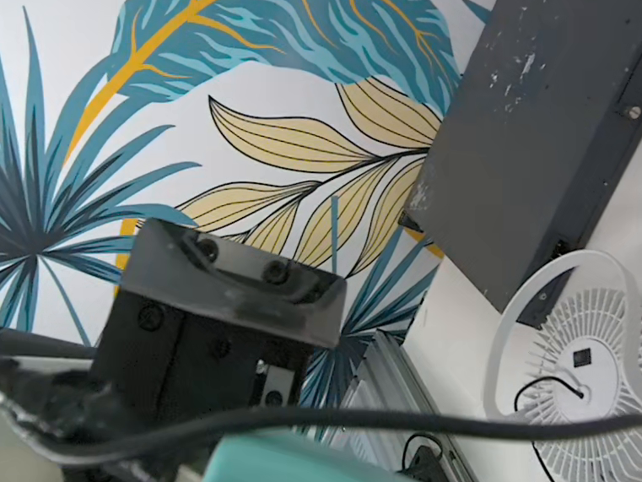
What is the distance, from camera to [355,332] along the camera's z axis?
0.842 m

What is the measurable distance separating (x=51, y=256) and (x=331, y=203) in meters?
0.348

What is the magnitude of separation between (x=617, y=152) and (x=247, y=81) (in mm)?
416

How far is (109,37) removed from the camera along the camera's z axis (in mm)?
632

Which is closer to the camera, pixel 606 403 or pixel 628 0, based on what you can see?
pixel 606 403

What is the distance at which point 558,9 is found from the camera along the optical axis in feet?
1.865

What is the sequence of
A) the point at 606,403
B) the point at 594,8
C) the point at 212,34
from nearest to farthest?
the point at 606,403
the point at 594,8
the point at 212,34

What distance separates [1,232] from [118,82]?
21.6 centimetres

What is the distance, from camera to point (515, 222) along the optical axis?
54.0 cm

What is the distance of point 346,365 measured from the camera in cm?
85.9

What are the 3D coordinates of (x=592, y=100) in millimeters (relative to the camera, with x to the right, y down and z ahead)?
(243, -118, 485)

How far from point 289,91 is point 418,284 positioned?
0.325m

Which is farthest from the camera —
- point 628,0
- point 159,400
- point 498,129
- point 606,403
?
point 498,129

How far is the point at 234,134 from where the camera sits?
27.57 inches

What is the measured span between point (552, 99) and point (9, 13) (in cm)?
56.9

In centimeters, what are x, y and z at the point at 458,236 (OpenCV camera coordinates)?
(15.6, -0.6, 63.0)

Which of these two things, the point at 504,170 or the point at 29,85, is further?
the point at 29,85

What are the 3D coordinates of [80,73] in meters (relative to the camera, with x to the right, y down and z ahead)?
(-0.267, -0.176, 0.641)

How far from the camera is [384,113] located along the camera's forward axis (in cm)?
73.1

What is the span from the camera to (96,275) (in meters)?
0.730

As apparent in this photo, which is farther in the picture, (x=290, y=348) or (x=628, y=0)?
(x=628, y=0)

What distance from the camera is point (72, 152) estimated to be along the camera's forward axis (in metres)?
0.670

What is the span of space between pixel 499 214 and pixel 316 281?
438 millimetres
